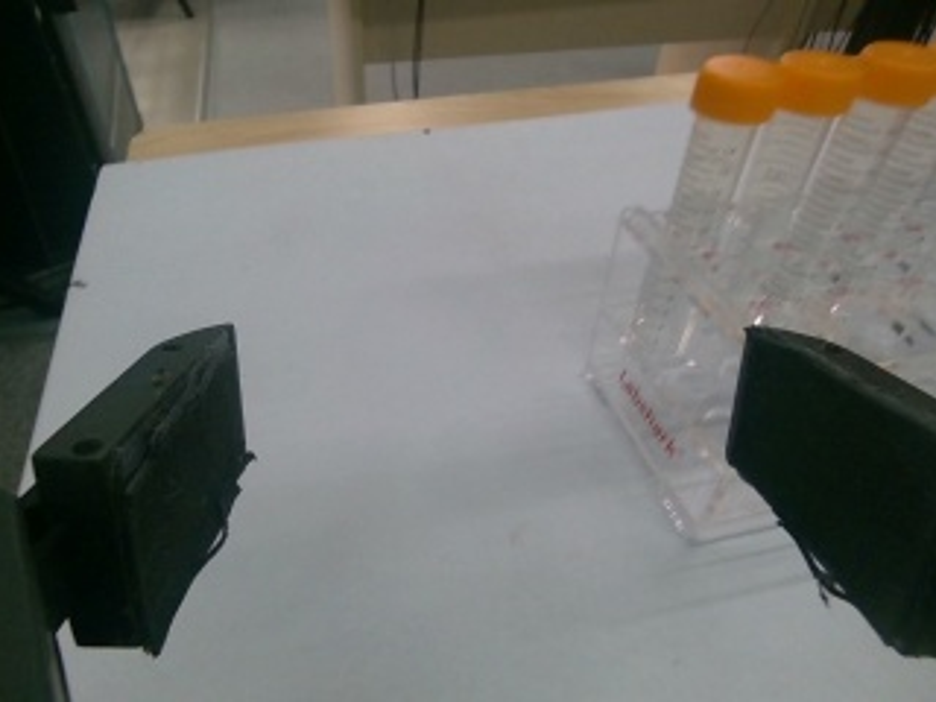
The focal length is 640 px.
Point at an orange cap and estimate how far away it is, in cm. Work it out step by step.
Pixel: (738, 80)
Opposite edges: (696, 83), (777, 94)
Apparent span = √((777 - 696)² + (94 - 83)²) = 82 px
Physical span ≈ 2.0 cm
Depth = focal length · physical span / apparent span = 640 · 2.0 / 82 = 15.6 cm
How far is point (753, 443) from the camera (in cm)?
9.6
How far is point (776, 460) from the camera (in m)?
0.09
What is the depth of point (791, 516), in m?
0.09
